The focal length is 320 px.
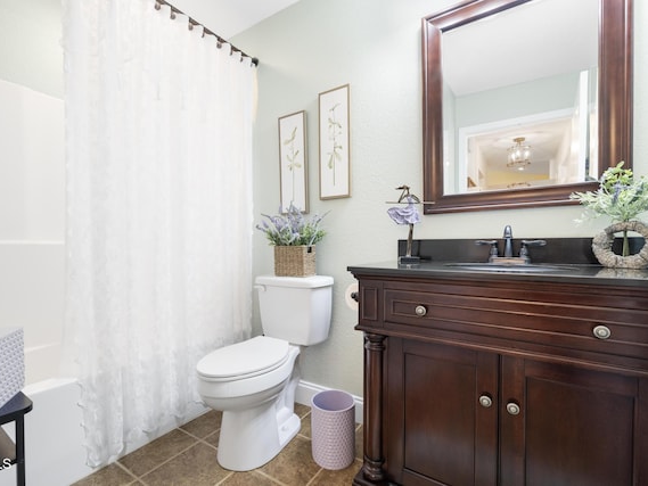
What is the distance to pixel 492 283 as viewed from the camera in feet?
3.25

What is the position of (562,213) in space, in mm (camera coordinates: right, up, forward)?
(966, 120, 1330)

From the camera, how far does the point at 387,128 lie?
1.73 m

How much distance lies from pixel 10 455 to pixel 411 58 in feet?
7.07

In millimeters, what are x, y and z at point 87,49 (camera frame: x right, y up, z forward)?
(-1040, 849, 1375)

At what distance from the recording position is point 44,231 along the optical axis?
198 cm

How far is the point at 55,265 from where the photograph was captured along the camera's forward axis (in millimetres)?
1999

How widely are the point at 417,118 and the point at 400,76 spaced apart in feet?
0.82

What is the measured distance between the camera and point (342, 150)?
73.6 inches

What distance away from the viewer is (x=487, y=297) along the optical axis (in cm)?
100

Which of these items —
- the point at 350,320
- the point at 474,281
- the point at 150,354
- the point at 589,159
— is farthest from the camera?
the point at 350,320

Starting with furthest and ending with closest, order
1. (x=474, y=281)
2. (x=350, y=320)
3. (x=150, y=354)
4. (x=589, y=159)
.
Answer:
(x=350, y=320), (x=150, y=354), (x=589, y=159), (x=474, y=281)

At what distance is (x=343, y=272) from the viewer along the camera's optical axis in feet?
6.16

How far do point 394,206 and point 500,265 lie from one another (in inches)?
23.9

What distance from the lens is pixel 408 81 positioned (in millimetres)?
1652

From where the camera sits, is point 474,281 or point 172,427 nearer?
point 474,281

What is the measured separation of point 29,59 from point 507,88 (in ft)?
8.29

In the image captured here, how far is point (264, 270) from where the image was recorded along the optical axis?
2239 mm

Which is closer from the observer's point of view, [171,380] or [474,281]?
[474,281]

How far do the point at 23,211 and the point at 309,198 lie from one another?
1734 mm

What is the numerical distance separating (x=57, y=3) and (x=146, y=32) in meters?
0.75

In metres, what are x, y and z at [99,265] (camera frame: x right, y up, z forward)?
(-0.99, -0.10, 1.39)

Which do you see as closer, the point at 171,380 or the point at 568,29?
the point at 568,29
